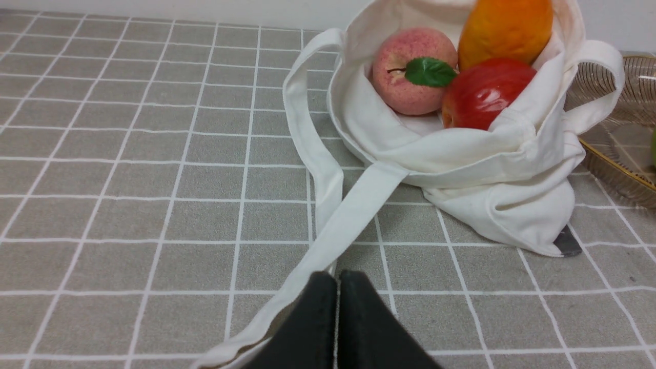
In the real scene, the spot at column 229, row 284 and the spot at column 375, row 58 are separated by 0.24 m, point to point.
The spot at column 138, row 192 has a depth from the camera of 0.33 m.
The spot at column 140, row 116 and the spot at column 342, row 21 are 0.27 m apart.
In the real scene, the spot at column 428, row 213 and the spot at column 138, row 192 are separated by 0.21 m, point to point.
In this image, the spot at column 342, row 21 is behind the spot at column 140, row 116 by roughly 0.15 m.
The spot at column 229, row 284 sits 0.28 m from the camera.
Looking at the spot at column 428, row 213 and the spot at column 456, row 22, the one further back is the spot at column 456, row 22.
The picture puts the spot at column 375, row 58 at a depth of 0.41 m.
